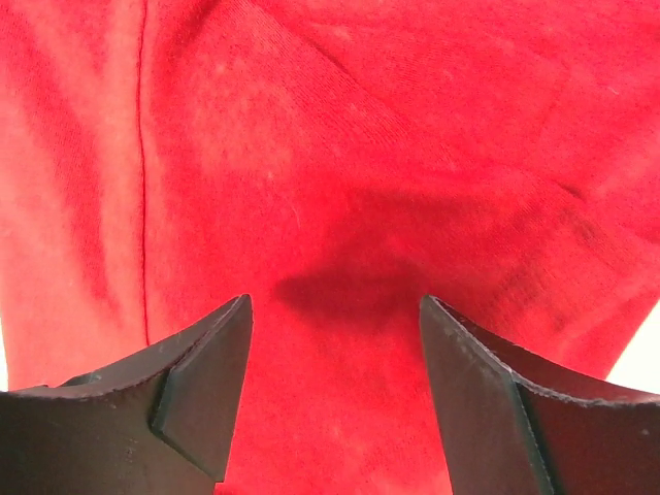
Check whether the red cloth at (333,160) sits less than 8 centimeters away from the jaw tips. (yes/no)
Yes

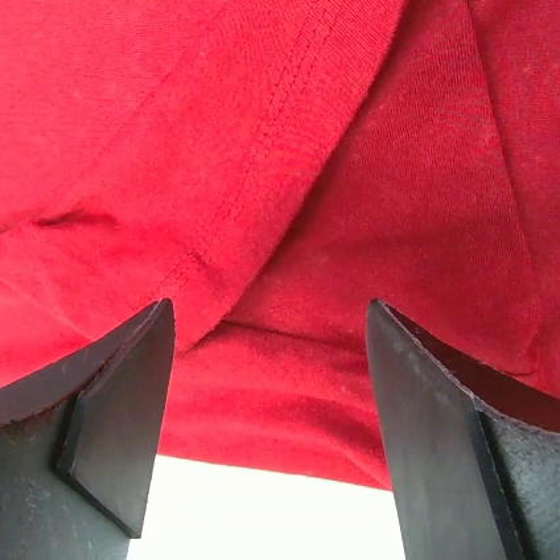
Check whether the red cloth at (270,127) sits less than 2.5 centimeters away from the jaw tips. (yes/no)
No

